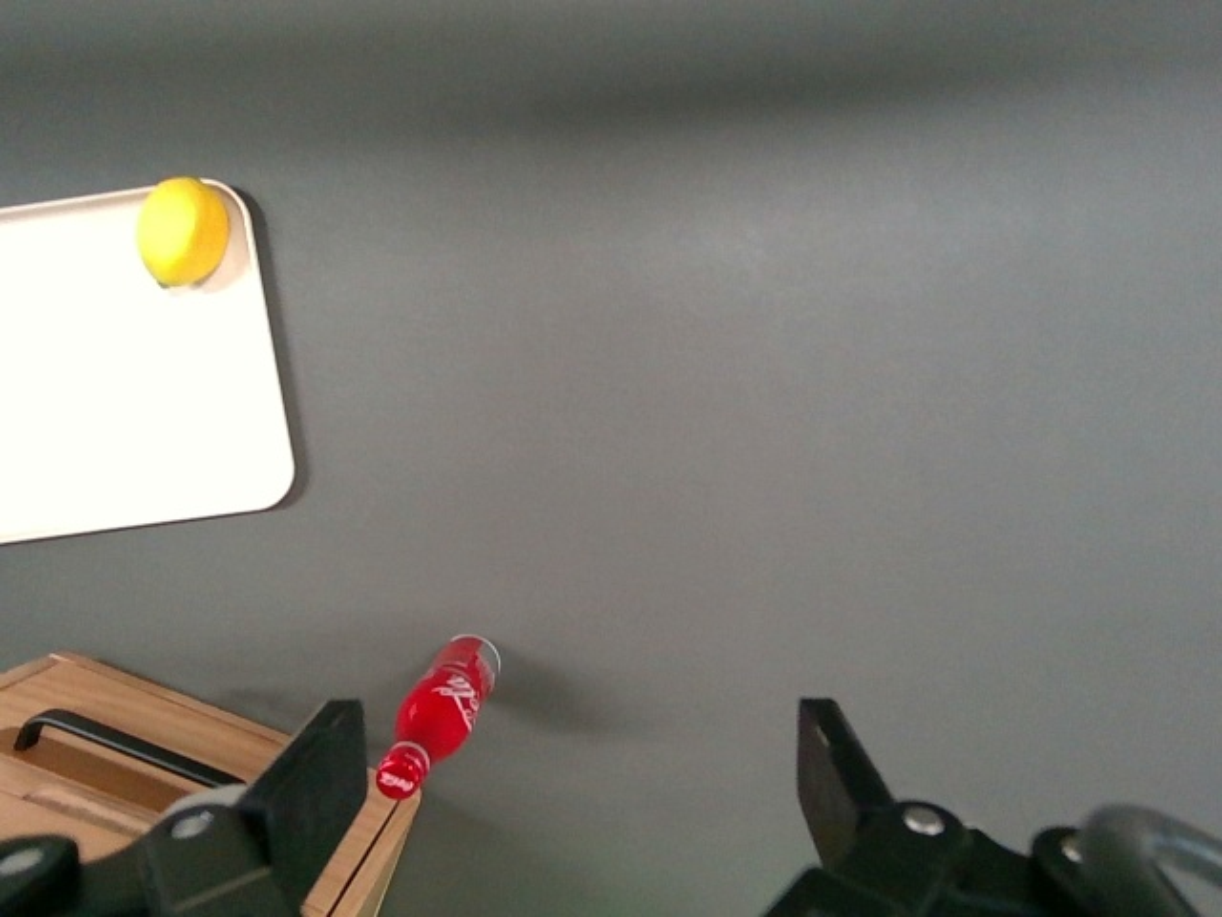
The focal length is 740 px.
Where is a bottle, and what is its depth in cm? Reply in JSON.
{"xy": [440, 711], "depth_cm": 50.5}
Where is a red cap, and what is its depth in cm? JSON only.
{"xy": [405, 765], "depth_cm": 46.0}
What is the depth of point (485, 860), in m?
0.644
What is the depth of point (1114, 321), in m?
0.581
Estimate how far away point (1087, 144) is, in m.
0.566
